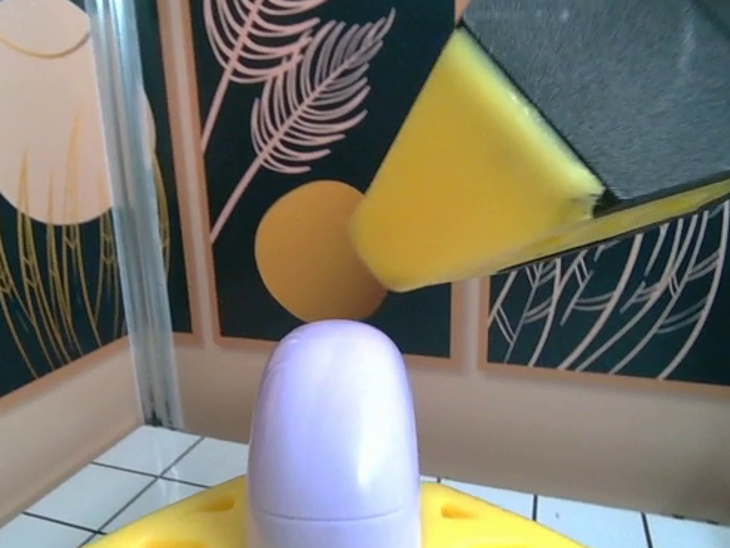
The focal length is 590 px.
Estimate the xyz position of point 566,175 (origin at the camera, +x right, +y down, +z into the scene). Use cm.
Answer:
(2.8, -1.4, 8.4)

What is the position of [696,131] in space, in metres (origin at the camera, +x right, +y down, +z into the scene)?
(0.047, -0.020, 0.087)

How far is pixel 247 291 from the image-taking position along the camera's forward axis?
750mm

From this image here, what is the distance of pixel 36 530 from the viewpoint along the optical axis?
548 millimetres

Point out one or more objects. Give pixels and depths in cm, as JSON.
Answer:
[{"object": "lavender case", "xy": [331, 486], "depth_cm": 5.9}]

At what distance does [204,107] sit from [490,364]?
45.5 cm

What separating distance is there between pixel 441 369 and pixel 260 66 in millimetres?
407

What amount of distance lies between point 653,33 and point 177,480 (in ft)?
2.15

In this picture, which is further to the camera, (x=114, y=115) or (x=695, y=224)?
(x=114, y=115)

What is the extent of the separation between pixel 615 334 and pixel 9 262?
25.21 inches

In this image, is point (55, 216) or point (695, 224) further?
point (55, 216)

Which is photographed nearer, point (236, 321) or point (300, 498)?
point (300, 498)

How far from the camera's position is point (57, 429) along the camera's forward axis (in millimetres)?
658

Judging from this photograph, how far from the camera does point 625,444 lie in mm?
645

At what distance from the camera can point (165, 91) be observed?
716 millimetres

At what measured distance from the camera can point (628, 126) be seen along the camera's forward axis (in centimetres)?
8.6

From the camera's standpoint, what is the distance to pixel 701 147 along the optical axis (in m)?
0.09

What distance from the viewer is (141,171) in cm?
73.8
